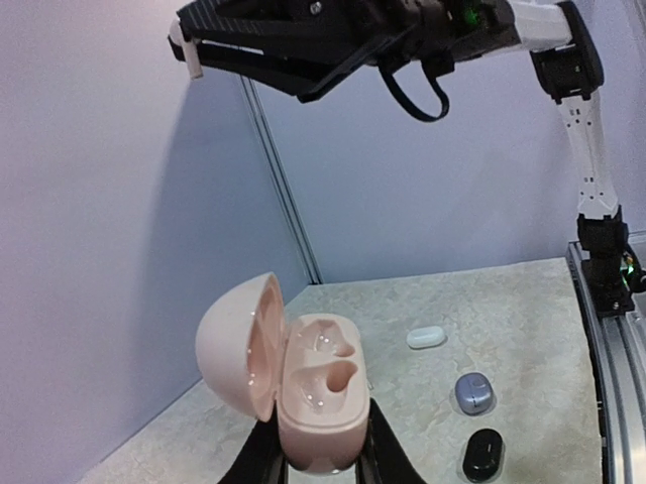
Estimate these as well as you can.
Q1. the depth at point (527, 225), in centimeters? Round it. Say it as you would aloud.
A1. Seventy centimetres

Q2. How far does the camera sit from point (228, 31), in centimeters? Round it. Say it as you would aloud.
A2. Twelve centimetres

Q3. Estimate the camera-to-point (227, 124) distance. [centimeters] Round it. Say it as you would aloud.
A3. Eighty-seven centimetres

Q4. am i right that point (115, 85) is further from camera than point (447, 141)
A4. No

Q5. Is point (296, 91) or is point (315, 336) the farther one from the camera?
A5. Point (296, 91)

